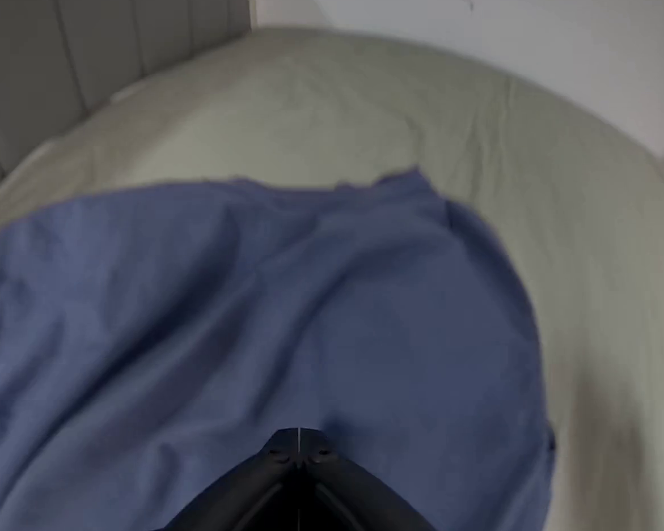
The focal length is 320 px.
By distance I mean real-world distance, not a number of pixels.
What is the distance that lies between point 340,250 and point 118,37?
52.3 cm

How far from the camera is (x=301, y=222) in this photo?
19.7 centimetres

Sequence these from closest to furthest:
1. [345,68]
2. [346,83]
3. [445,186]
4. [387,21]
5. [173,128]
[445,186], [173,128], [346,83], [345,68], [387,21]

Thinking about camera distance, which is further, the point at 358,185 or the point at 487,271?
the point at 358,185

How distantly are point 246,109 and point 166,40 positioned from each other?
0.343m

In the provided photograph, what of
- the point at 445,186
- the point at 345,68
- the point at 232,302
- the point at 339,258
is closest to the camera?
the point at 232,302

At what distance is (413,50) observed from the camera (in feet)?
2.069

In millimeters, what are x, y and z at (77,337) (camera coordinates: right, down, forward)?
(-130, 35, 128)

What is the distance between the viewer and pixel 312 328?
0.162 m

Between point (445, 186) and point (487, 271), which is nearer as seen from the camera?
point (487, 271)

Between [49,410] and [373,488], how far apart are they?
5.97 inches

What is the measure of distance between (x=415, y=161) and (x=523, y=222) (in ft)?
0.374

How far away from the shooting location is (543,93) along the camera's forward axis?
61.5cm

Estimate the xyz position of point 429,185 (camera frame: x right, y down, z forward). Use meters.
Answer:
(0.079, -0.065, 0.250)

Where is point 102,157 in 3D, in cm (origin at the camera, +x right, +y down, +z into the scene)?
(-23.3, -11.8, 26.7)

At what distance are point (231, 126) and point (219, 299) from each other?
0.224 metres

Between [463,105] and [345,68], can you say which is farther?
[345,68]

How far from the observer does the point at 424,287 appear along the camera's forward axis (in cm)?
17.9

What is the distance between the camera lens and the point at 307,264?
17.8 cm

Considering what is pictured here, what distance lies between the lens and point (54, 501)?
8.3 cm

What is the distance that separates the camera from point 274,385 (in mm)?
142

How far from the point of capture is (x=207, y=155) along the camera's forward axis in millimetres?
270

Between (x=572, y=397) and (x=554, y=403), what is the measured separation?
0.019 m
